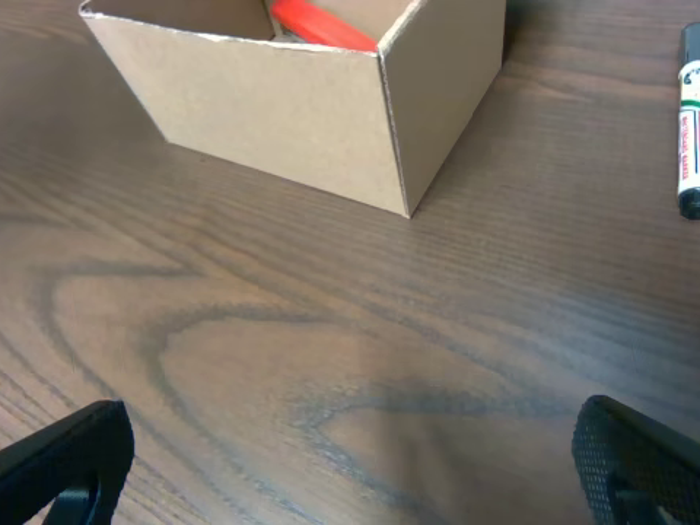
The point at (57,302): how much farther than the point at (250,82)? Tell me briefly.
Something like 5.7cm.
Taking 8cm as the threshold, is the point at (562,410) beyond it from the camera? Yes or no?
Yes
Depth estimate for the point at (171,212), please. Answer in a sentence.
I'd say 29.2cm.
quick q: the point at (15,337) under 10cm from the cam? Yes or no?
No
I want to know how far the point at (137,286) is from the camera. Answer in a sentence.
I'd say 26.5cm.
What distance separates the point at (643,67) from the camera? Tell me briefly.
27.8cm, roughly.
